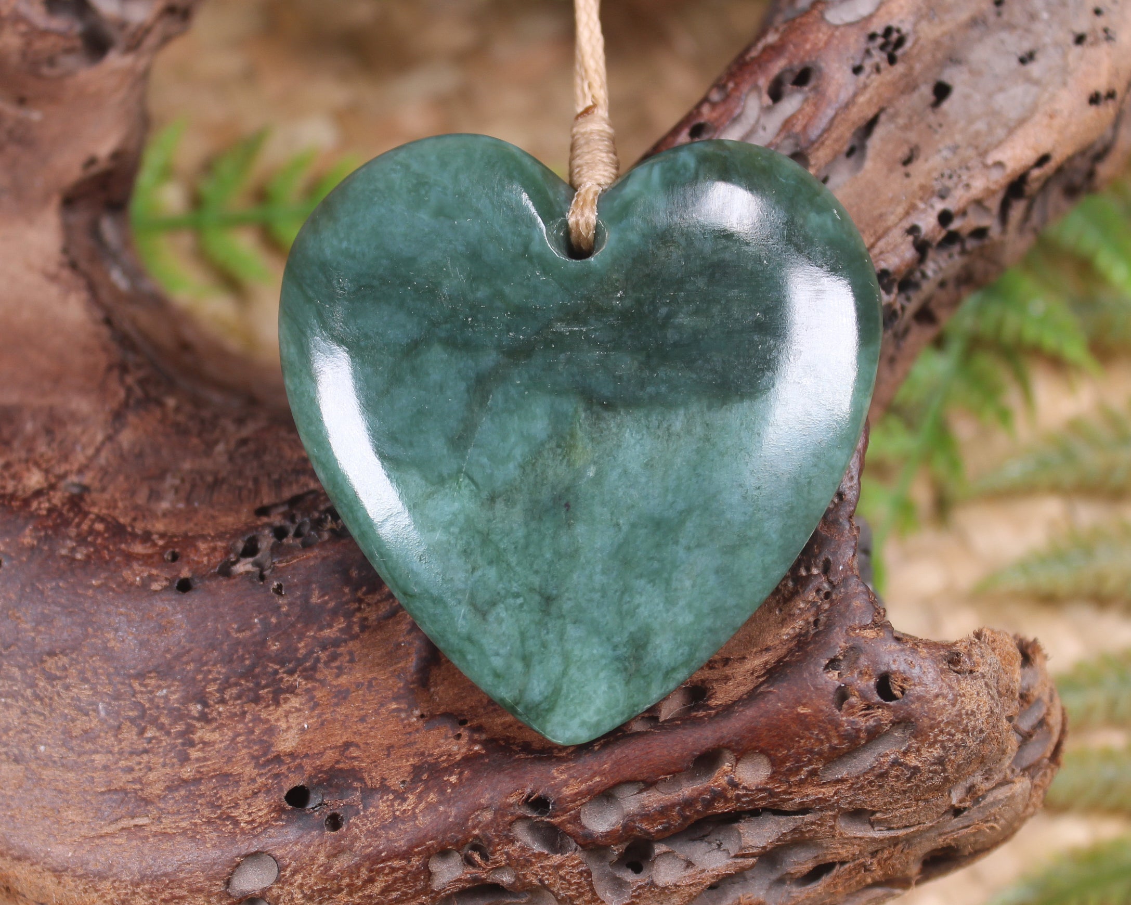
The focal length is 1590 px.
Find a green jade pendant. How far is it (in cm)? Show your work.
Position in the image: (578, 406)
Endpoints: (284, 361), (854, 442)
Apparent size = √((854 − 284)² + (442 − 361)²) = 576 px
True size ≈ 4.3 cm
Distance = focal length × true size / apparent size = 1590 × 4.3 / 576 = 11.9 cm
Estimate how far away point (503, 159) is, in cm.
12.1
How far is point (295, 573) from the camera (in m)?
0.125
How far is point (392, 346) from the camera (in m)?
0.119
